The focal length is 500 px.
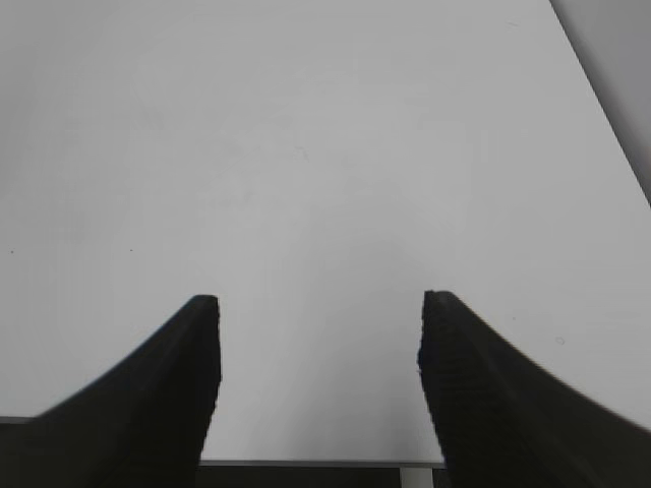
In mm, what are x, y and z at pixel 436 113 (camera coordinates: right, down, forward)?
(115, -118, 526)

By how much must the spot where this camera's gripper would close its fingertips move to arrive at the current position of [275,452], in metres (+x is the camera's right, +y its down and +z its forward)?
(-0.033, 0.124, 0.208)

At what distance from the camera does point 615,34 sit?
58.0 cm

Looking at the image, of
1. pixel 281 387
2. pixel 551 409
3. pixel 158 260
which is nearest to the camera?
pixel 551 409

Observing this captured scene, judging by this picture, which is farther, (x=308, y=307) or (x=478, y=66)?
(x=478, y=66)

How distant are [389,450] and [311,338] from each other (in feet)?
0.31

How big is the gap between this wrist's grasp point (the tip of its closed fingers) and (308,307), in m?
0.27

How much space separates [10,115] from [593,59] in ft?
2.13

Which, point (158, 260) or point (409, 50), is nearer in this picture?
point (158, 260)

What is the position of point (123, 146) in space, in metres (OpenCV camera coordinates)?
(-0.198, -0.076, 0.486)

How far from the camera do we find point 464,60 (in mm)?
579

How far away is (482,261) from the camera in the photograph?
419 mm

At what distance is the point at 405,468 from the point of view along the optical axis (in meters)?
0.33

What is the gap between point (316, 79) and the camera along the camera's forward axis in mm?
553

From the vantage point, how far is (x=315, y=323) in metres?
0.38

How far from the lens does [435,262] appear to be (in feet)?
1.37

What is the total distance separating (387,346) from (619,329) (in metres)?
0.18

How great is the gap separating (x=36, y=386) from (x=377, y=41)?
0.49 m

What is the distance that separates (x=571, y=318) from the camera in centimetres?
39.2

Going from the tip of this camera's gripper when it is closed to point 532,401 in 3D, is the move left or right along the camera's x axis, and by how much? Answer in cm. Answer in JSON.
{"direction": "right", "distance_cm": 3.2}

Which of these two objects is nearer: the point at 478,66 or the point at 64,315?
the point at 64,315

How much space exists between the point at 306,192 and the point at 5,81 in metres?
0.36

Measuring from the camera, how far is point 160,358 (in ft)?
0.29

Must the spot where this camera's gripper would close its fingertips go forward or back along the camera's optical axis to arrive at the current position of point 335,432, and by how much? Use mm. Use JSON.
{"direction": "forward", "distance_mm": 217}

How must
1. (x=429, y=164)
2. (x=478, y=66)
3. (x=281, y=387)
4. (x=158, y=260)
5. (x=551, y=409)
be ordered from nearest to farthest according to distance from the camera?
(x=551, y=409)
(x=281, y=387)
(x=158, y=260)
(x=429, y=164)
(x=478, y=66)

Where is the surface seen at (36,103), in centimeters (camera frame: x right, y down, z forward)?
(-30.0, -12.6, 51.8)

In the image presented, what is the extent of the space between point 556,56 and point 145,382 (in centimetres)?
62.8
